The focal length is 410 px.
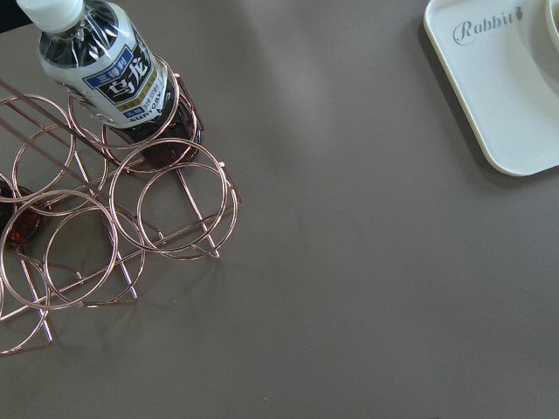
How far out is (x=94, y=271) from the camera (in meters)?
0.401

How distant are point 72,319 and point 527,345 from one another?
1.422ft

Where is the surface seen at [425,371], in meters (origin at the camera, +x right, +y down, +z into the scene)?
(0.135, 0.148, 0.376)

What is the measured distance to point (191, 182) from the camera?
1.373 feet

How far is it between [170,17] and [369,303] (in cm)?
37.8

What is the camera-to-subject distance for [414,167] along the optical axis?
1.368ft

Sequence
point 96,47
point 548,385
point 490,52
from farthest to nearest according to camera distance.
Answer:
point 490,52, point 548,385, point 96,47

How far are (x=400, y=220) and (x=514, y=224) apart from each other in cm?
11.3

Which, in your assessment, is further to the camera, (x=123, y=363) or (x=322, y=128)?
(x=322, y=128)

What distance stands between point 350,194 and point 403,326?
137 mm

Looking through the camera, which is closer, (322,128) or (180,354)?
(180,354)

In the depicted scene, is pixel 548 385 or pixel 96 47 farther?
pixel 548 385

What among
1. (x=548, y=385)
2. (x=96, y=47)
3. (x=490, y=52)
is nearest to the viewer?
(x=96, y=47)

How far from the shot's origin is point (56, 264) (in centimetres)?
40.0

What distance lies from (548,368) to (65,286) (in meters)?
0.466

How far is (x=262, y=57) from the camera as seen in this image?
44.6 centimetres

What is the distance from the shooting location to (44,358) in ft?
1.264

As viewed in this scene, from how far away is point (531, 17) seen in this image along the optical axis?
1.468 feet

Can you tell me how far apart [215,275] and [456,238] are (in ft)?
0.788

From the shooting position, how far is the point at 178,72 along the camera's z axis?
444mm

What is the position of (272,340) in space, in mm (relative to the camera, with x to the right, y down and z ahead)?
(-7, 122, 385)

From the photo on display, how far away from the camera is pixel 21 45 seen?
45.5cm

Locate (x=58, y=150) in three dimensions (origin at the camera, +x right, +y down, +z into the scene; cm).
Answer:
(-23.4, -6.5, 42.9)
